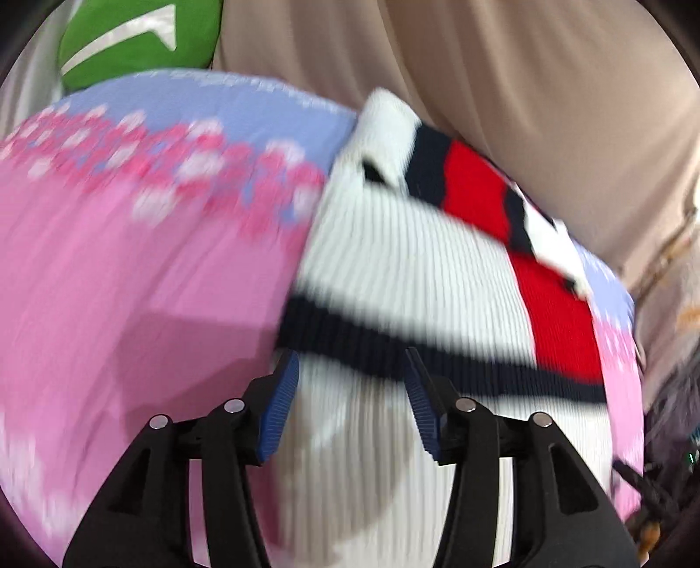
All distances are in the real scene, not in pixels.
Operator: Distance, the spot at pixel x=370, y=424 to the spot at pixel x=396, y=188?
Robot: They're about 22 cm apart.
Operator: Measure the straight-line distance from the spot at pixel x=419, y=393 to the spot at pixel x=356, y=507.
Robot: Just about 7 cm.
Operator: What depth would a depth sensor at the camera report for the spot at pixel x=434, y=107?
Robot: Approximately 39 cm.
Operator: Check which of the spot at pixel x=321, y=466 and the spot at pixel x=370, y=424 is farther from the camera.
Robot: The spot at pixel x=370, y=424 is deeper.
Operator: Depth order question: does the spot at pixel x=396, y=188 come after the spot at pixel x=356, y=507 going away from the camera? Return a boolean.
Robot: True
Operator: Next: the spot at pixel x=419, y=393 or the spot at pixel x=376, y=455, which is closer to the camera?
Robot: That would be the spot at pixel x=419, y=393.
